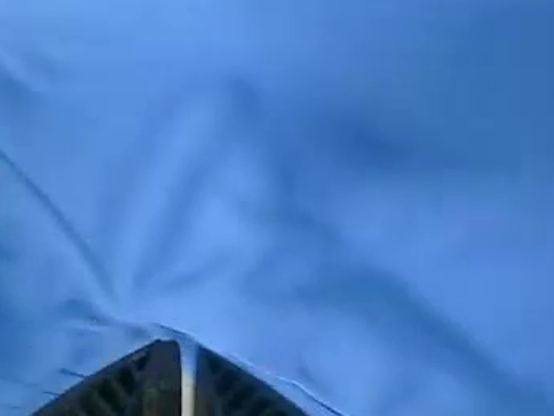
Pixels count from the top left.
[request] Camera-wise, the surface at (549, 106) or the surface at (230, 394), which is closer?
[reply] surface at (230, 394)
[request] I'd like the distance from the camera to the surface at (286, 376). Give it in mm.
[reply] 179
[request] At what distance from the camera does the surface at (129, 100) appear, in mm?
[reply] 163
